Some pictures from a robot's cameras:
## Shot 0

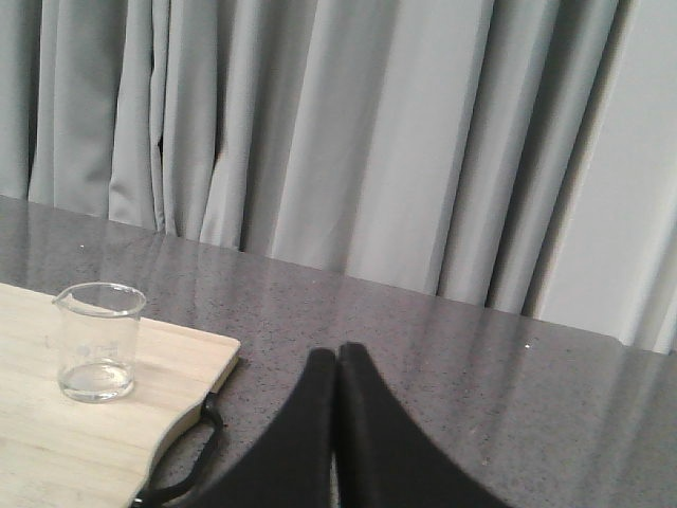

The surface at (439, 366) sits 51.5 cm from the camera.
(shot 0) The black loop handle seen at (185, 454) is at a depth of 31.4 cm.
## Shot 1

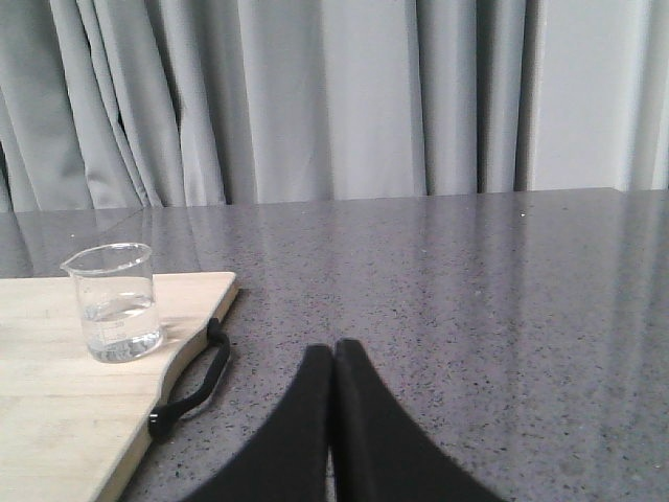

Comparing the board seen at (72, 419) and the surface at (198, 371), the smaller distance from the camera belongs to the board seen at (72, 419).
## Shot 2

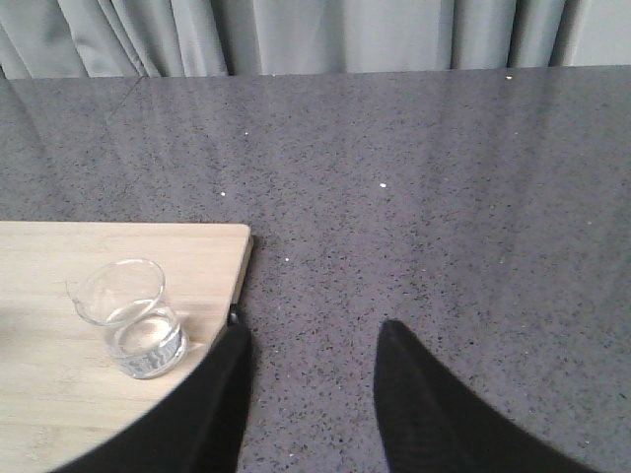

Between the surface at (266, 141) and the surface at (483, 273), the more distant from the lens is the surface at (266, 141).
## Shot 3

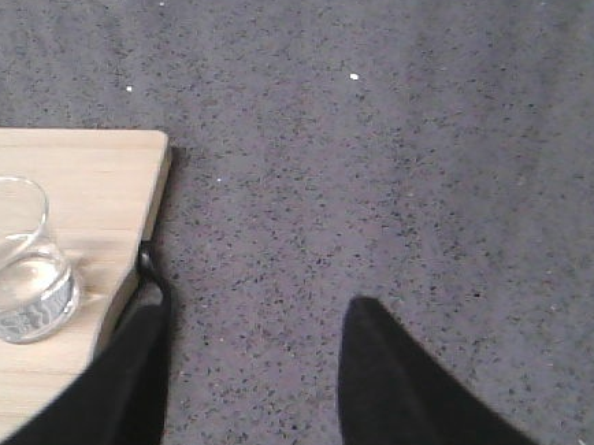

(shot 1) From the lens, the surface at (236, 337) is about 36.5 cm away.
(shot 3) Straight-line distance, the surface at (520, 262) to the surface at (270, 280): 12.4 cm.
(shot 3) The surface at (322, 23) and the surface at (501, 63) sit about 13.1 cm from each other.
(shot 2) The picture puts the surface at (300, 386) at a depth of 30.6 cm.
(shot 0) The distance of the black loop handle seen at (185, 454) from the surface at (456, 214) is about 51.6 cm.
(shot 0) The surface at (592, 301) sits 72.0 cm from the camera.
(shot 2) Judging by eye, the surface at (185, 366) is 30.3 cm from the camera.
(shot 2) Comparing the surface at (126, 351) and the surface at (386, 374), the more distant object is the surface at (126, 351).
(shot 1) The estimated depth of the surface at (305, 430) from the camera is 7.9 cm.
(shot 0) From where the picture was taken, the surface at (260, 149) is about 74.4 cm away.
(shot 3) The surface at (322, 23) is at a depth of 49.0 cm.
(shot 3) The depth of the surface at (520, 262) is 34.1 cm.
